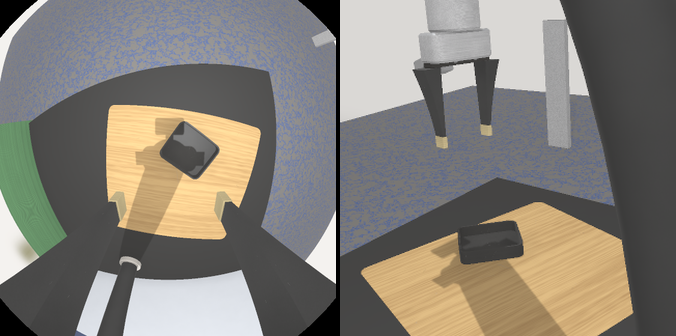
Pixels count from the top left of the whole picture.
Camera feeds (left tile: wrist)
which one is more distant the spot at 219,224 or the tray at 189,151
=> the spot at 219,224
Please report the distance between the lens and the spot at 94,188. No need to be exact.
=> 33 centimetres
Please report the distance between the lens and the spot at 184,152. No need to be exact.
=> 29 centimetres
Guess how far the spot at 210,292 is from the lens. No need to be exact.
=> 37 centimetres
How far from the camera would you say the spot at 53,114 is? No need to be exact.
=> 27 centimetres
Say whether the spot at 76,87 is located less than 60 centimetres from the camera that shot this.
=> no
